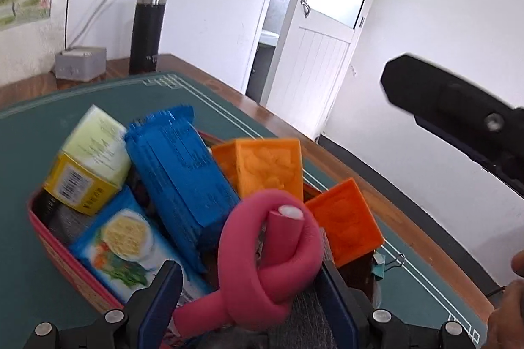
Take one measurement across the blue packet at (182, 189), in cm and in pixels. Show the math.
Real span ≈ 4.7 cm
Endpoints: (153, 205), (220, 170)
Span in pixels = sqrt((220 - 153)^2 + (205 - 170)^2) = 76 px
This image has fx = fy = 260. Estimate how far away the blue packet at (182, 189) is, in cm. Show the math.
Distance from the camera = focal length * real span / span in pixels = 260 * 4.7 / 76 = 16.1 cm
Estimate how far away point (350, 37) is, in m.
1.194
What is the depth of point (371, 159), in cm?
153.9
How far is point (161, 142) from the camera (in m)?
0.153
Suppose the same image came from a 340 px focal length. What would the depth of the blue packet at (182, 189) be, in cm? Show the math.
Distance from the camera = focal length * real span / span in pixels = 340 * 4.7 / 76 = 21.0 cm
